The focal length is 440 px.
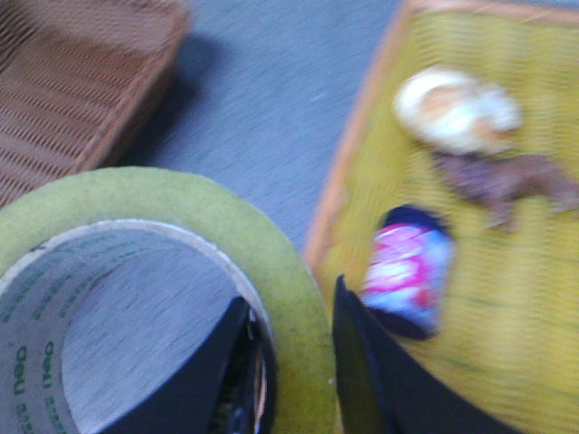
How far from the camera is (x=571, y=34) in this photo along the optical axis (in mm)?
354

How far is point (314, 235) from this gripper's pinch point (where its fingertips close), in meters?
0.169

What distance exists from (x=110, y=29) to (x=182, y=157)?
0.166 metres

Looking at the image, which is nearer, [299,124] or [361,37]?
[299,124]

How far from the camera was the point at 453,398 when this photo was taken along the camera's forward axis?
0.226 feet

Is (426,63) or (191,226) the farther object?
(426,63)

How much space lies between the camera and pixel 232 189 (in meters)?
0.378

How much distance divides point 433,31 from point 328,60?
0.355 feet

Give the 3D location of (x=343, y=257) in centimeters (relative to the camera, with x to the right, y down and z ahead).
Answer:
(3.7, 3.3, 29.4)

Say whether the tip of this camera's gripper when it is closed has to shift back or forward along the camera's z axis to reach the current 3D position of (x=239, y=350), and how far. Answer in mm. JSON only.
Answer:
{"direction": "back", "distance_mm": 27}

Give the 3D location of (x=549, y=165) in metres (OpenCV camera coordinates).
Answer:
(0.192, -0.030, 0.328)

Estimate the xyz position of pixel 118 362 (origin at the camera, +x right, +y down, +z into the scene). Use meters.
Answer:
(-0.119, 0.109, 0.316)

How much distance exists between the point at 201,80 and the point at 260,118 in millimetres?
81

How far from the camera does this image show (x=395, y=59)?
348 millimetres

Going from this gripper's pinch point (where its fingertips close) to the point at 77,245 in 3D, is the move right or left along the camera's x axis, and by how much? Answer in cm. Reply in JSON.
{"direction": "left", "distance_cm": 5.8}

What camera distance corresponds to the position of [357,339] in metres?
0.088

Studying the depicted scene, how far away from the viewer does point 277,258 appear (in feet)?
0.375

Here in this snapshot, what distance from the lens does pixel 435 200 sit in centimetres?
35.0

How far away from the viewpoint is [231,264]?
0.362ft

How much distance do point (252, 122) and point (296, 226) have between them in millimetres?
118

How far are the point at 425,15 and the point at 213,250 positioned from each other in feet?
1.097

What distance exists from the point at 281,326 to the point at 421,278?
18.6 centimetres

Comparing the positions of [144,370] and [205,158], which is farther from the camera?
[205,158]

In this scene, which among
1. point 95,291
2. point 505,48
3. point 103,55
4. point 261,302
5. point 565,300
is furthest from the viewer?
point 103,55

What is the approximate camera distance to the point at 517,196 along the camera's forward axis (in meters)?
0.348

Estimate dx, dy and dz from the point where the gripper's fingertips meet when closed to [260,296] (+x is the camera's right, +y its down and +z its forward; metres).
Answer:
(-0.010, -0.010, -0.006)

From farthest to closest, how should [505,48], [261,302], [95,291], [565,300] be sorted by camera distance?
[505,48], [95,291], [565,300], [261,302]
